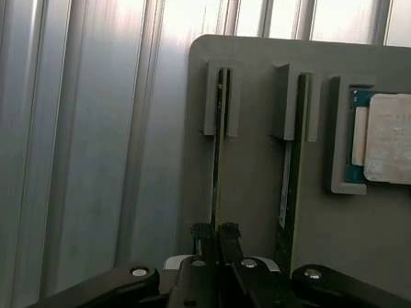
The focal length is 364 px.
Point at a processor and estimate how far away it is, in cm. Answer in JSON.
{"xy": [405, 138], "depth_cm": 17.3}
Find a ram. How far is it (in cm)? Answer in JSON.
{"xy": [218, 150], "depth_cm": 16.7}
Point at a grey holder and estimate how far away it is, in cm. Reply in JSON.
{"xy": [252, 169], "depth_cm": 18.8}
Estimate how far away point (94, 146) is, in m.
0.195
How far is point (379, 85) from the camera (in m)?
0.181
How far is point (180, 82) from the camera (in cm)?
19.2
